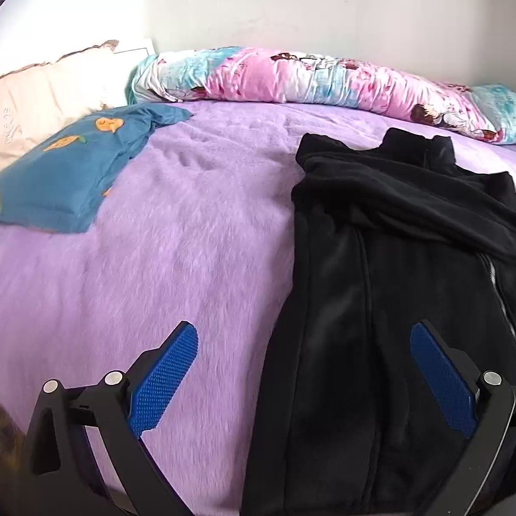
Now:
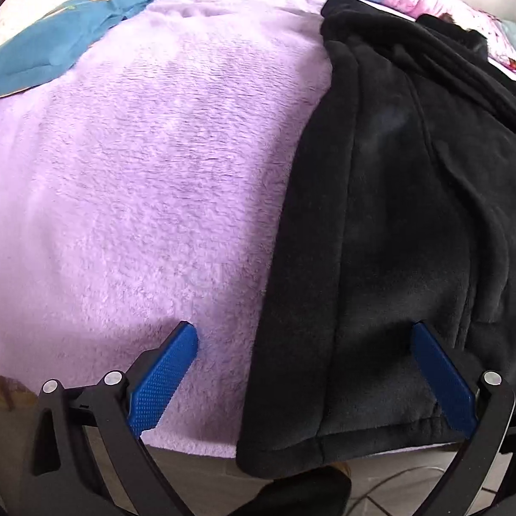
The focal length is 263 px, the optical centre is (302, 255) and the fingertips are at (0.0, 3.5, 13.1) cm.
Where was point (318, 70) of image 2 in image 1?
[285, 259]
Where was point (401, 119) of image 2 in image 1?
[348, 300]
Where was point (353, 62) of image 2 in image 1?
[306, 254]
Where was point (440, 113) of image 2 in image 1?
[385, 277]
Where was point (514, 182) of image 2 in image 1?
[456, 316]
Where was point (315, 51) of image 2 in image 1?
[285, 231]
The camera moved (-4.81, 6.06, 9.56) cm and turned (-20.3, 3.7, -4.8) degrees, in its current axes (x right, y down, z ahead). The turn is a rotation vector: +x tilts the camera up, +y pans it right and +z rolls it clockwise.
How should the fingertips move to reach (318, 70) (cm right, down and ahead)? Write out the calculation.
Match in image 1: (285, 259)
Lens distortion: too large to triangulate
Depth by eye ≈ 18.8 cm
Right of the camera ≈ 1.4 cm
Down from the camera ≈ -16.3 cm
Offset = (right, down, depth) - fingertips = (1.4, -16.3, 18.8) - (0.0, 3.5, 13.1) = (1.4, -19.8, 5.7) cm
If I closed now, would that point be between the fingertips? no
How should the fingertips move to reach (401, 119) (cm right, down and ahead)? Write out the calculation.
Match in image 1: (348, 300)
Lens distortion: too large to triangulate
Depth by eye ≈ 17.5 cm
Right of the camera ≈ 7.8 cm
Down from the camera ≈ -10.7 cm
Offset = (right, down, depth) - fingertips = (7.8, -10.7, 17.5) - (0.0, 3.5, 13.1) = (7.8, -14.2, 4.4) cm
If I closed now, would that point be between the fingertips? no
